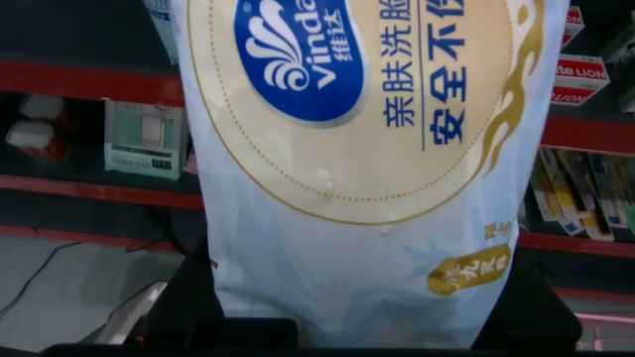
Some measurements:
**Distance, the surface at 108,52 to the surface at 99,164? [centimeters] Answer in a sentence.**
The distance is about 48.9 centimeters.

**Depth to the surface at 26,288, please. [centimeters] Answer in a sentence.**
The camera is 110.4 centimeters from the surface at 26,288.

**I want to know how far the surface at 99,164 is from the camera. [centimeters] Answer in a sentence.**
That's 77.3 centimeters.

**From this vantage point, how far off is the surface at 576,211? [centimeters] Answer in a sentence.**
It's 74.1 centimeters away.

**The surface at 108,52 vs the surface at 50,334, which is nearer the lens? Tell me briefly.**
Going with the surface at 108,52.

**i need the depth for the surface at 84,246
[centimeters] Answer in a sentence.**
That's 114.9 centimeters.

